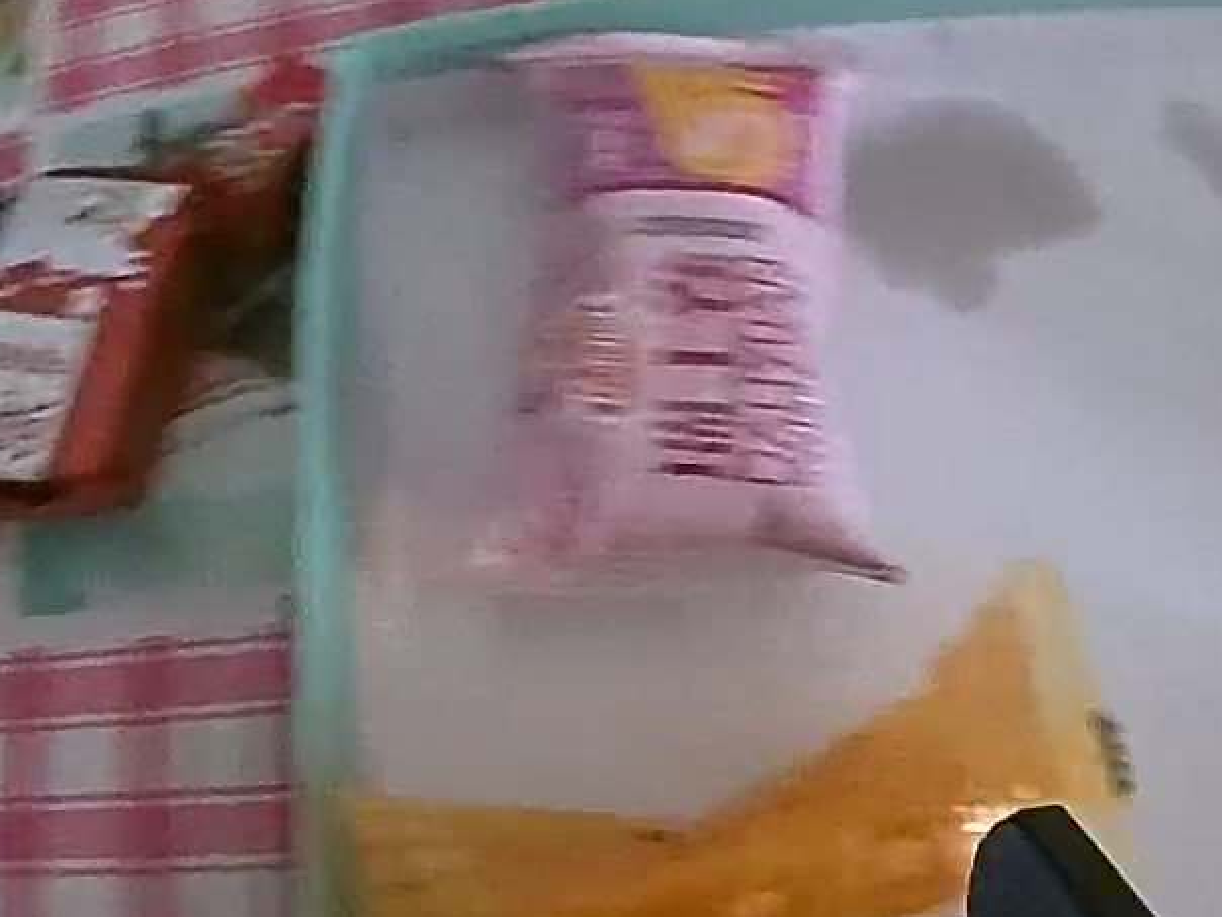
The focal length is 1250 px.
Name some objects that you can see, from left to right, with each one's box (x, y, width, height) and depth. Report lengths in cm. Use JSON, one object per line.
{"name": "red brown snack package", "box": [162, 57, 162, 230], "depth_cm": 23.7}
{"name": "pink snack package", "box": [479, 34, 423, 549], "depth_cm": 17.4}

